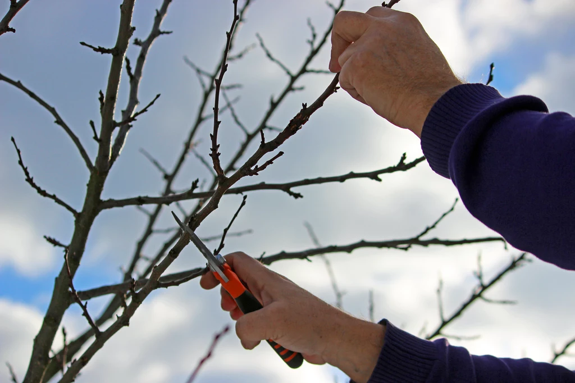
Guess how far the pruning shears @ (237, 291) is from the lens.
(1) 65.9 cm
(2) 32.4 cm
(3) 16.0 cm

1

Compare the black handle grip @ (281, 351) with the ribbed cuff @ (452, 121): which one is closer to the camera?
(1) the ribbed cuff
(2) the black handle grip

1

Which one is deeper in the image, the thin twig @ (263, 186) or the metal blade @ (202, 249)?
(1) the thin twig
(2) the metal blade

1

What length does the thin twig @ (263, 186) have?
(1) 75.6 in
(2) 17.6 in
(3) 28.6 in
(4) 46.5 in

2

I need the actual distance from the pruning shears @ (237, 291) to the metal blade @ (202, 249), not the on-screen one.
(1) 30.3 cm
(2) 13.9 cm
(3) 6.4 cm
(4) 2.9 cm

3

